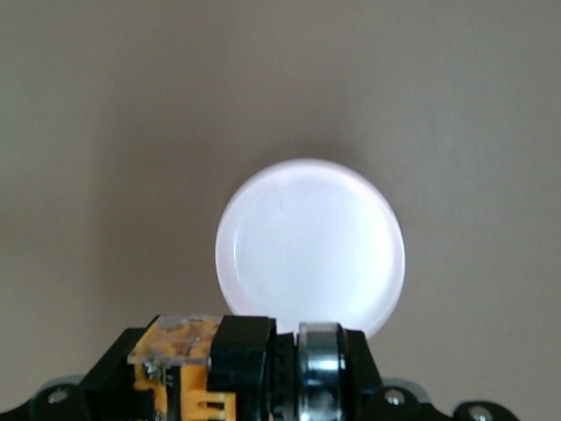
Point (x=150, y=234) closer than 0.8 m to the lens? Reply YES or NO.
YES
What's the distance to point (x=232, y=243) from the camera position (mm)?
About 460 mm
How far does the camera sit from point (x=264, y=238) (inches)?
About 18.0 in
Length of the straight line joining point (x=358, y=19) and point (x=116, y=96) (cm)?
About 26.9 cm
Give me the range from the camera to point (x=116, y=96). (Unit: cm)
About 48.1 cm
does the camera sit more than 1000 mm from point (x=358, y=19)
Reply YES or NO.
NO
